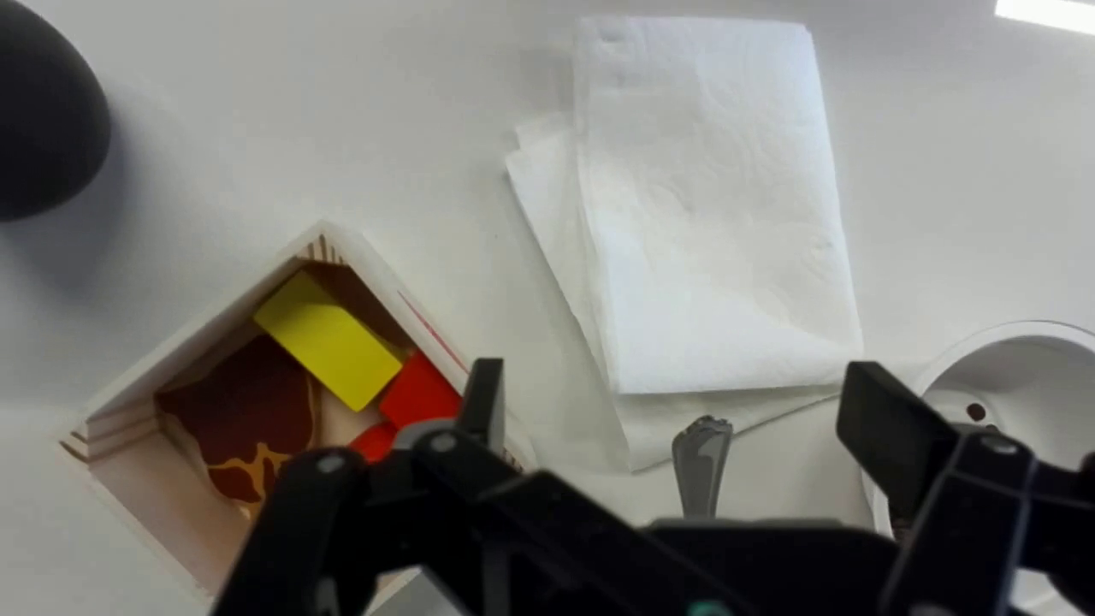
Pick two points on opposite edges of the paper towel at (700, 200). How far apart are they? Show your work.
Real size ≈ 12.7 cm
Edge pixels: (584, 211), (836, 189)
Size in the image = √((836 − 584)² + (211 − 189)²) = 253 px
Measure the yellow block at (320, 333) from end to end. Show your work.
Real size ≈ 6.0 cm
Edge pixels: (275, 292), (381, 389)
Size in the image = √((381 − 275)² + (389 − 292)²) = 144 px
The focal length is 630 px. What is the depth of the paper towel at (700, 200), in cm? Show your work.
Distance = focal length × real size ÷ size in the image = 630 × 12.7 ÷ 253 = 31.6 cm
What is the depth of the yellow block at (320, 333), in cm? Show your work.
Distance = focal length × real size ÷ size in the image = 630 × 6.0 ÷ 144 = 26.2 cm
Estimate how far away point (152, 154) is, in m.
0.28
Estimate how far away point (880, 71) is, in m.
0.32
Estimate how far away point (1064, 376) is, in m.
0.32
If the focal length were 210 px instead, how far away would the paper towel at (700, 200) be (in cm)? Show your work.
Distance = focal length × real size ÷ size in the image = 210 × 12.7 ÷ 253 = 10.5 cm
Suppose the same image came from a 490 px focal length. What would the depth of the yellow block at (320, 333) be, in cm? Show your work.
Distance = focal length × real size ÷ size in the image = 490 × 6.0 ÷ 144 = 20.4 cm
